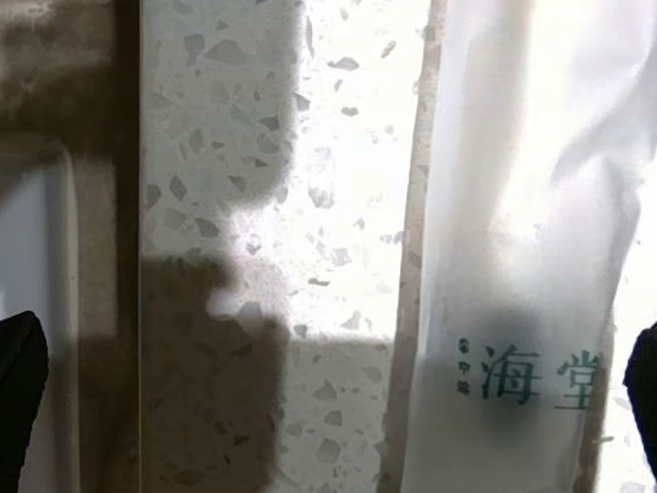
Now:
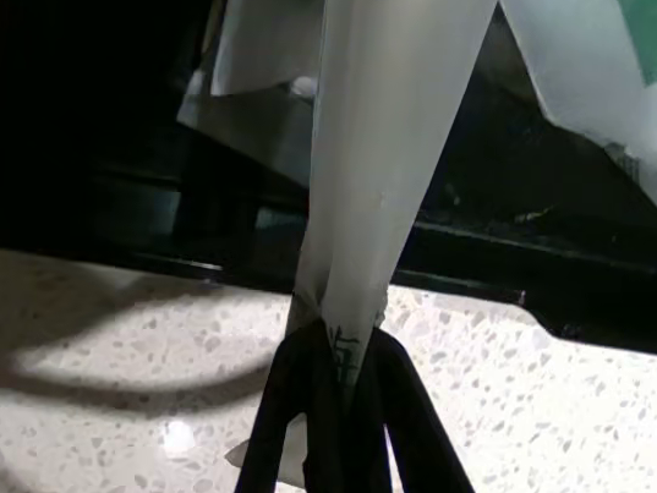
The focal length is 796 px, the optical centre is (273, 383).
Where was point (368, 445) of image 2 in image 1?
on the gripper
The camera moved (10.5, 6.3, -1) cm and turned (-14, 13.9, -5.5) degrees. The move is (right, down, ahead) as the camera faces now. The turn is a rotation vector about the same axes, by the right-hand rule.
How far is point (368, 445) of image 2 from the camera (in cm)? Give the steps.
In image 1: it moves with the camera, so can't triangulate
Depth: about 10.8 cm
